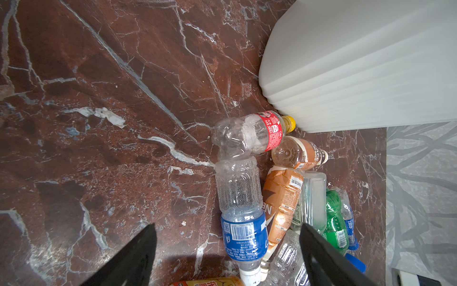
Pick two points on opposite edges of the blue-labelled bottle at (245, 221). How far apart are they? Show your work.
Real span ~ 5.9 cm
Opposite edges: (221, 225), (265, 219)
Span in the image = sqrt((265 - 221)**2 + (225 - 219)**2) = 44 px
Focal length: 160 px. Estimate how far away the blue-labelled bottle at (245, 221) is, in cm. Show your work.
Depth = focal length * real span / span in the image = 160 * 5.9 / 44 = 21.5 cm
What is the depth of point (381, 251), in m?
0.549
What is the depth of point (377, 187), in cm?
58.3
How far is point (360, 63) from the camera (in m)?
0.177
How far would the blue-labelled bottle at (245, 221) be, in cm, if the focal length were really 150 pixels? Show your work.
Depth = focal length * real span / span in the image = 150 * 5.9 / 44 = 20.1 cm
